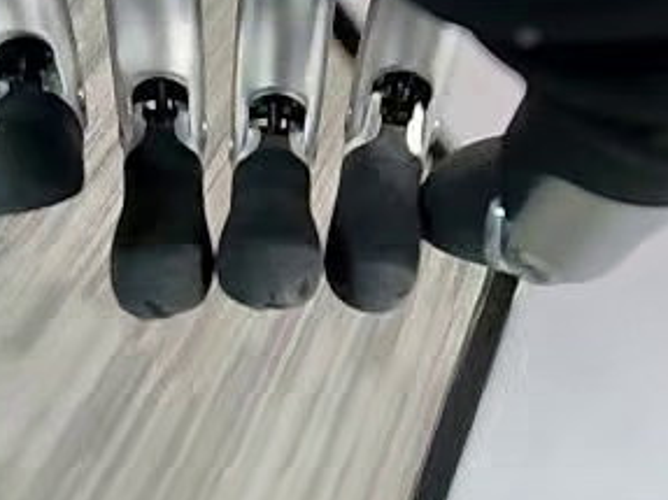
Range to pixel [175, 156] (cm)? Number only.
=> 13.7
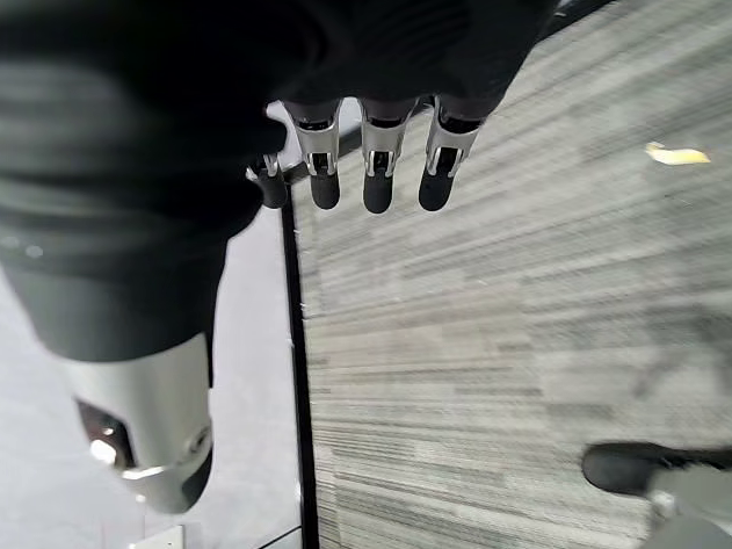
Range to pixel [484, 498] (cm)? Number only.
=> 67.6
